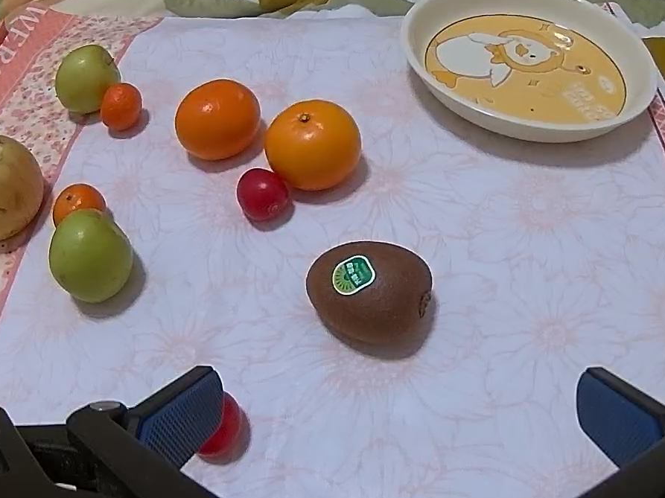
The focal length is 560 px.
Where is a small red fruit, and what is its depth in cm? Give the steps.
Pixel: (261, 193)
Edge pixels: (248, 170), (276, 217)
Size in pixels = √((276 - 248)² + (217 - 170)²) = 55 px
True size ≈ 3.3 cm
Depth = focal length × true size / size in pixels = 560 × 3.3 / 55 = 33.6 cm
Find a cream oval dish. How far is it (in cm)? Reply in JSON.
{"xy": [530, 62], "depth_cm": 42.6}
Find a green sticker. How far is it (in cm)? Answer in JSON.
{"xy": [352, 275], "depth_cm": 26.6}
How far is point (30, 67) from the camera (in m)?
0.443
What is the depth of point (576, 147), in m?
0.377
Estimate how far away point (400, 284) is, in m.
0.265
